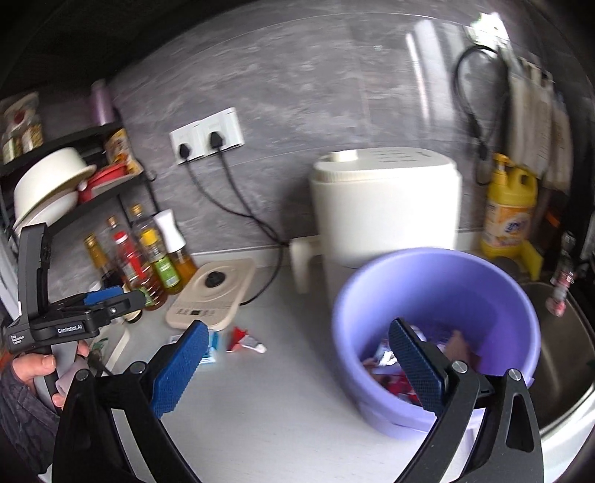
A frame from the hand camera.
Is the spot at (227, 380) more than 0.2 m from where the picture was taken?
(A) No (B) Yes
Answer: B
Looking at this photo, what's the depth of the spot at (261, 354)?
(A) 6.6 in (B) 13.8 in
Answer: B
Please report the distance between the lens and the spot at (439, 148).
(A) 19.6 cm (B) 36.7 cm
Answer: B
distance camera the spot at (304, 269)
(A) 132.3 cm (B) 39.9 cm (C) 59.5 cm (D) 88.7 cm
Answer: B
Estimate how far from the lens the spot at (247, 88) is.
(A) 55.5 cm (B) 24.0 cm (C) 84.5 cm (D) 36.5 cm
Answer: D
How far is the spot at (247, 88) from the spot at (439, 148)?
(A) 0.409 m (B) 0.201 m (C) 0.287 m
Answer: A
